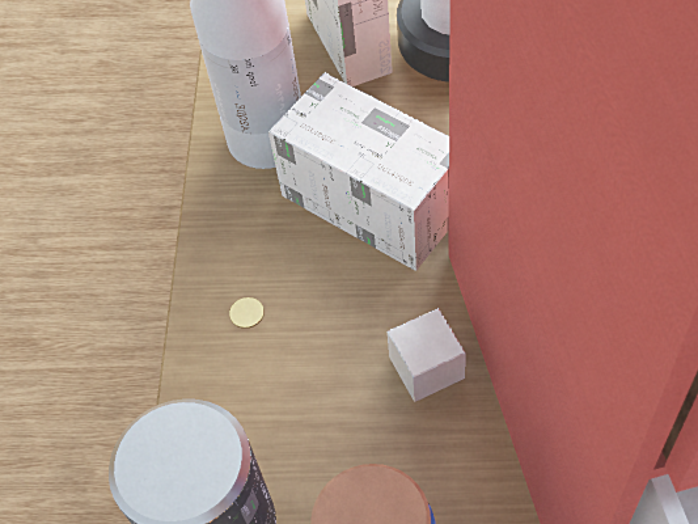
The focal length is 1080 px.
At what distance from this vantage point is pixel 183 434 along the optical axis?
578mm

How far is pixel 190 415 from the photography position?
0.58 meters

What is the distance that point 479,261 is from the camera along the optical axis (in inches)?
25.26

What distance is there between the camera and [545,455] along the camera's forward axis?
58.3 centimetres

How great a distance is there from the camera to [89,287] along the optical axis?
149.5 centimetres

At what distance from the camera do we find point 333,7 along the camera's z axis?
2.583ft

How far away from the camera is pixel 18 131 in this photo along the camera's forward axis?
165.2cm

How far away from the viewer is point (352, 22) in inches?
31.07

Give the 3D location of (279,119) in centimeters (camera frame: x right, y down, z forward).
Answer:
(-4.8, -10.0, 76.8)

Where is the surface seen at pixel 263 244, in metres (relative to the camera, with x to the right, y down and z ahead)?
(-0.060, -0.012, 0.772)

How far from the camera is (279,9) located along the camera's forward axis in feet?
2.30

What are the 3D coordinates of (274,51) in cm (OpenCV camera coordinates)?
(-4.8, -13.7, 71.7)

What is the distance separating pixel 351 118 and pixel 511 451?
245mm
